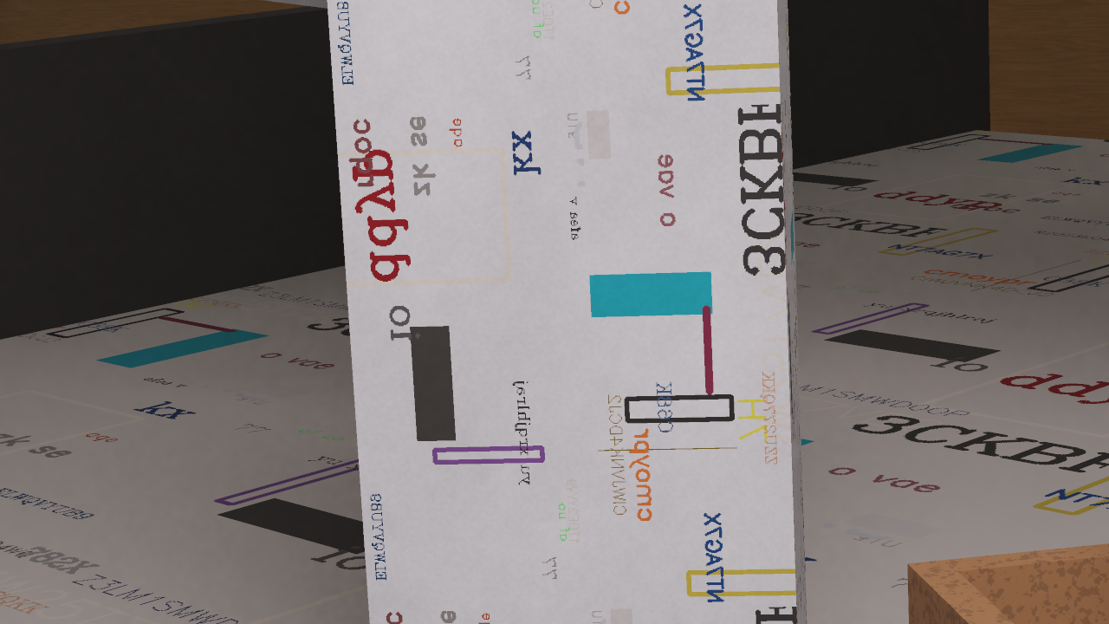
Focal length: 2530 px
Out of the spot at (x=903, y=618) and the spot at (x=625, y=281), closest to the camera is the spot at (x=625, y=281).
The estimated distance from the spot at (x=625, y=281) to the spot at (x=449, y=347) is 1.3 in.
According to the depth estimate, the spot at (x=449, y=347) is 16.6 in from the camera.
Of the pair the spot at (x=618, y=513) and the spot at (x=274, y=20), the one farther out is the spot at (x=274, y=20).
